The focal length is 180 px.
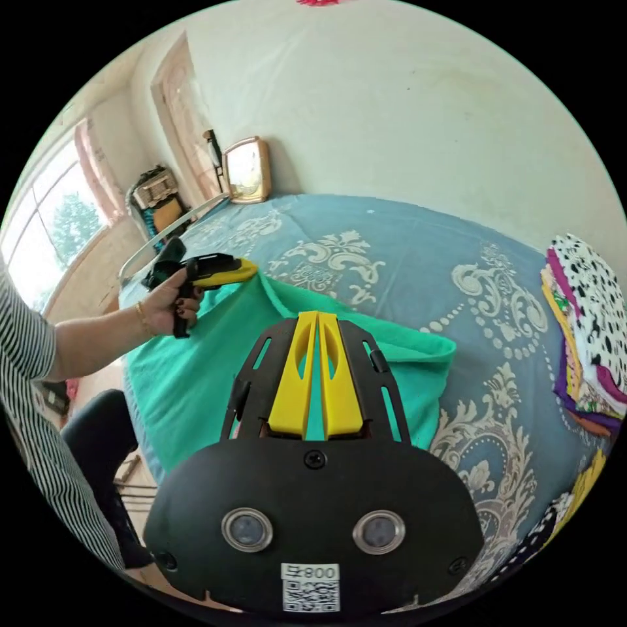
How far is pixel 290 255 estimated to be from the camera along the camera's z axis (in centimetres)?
48.5

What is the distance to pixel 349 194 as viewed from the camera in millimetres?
701

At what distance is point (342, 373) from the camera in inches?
3.06

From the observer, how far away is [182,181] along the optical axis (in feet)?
4.932

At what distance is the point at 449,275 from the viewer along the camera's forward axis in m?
0.329

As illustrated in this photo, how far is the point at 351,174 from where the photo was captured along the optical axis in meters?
0.618

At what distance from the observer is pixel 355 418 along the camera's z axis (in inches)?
2.40

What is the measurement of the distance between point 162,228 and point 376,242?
282.2 cm

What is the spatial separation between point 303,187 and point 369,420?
104.5 cm

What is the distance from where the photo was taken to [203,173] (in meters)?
1.348

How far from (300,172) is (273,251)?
58.3 cm

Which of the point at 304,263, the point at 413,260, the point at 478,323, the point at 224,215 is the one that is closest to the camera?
the point at 478,323

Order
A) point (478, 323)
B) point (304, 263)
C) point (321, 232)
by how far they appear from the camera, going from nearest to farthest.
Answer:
point (478, 323) → point (304, 263) → point (321, 232)

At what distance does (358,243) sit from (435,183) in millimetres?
411

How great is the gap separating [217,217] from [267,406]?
1238mm

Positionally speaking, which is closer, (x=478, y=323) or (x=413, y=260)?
(x=478, y=323)

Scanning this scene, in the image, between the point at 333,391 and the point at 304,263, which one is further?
the point at 304,263

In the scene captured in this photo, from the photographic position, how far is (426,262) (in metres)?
0.364

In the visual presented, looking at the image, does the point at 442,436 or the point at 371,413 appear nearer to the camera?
the point at 371,413

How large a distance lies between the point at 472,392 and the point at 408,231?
1.432 feet

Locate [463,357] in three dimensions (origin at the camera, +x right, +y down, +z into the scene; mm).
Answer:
(230, 61, 224)

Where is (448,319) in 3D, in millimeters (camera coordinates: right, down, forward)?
(234, 2, 272)

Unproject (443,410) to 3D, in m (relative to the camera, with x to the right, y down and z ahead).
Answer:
(0.170, 0.123, 0.189)
